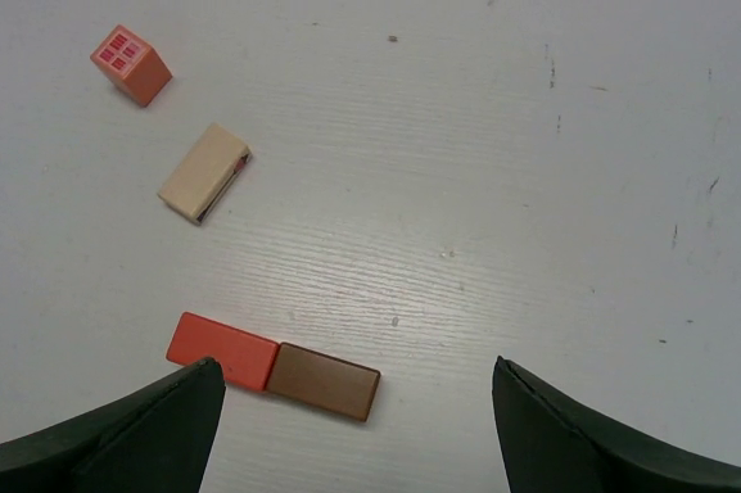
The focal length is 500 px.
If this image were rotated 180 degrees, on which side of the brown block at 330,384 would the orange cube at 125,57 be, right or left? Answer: right
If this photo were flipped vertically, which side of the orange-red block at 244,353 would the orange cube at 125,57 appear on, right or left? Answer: left
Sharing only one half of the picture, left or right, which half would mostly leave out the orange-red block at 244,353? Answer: right
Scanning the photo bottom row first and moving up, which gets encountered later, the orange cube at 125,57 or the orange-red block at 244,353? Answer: the orange cube
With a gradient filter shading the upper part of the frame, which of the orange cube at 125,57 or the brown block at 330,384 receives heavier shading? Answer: the orange cube
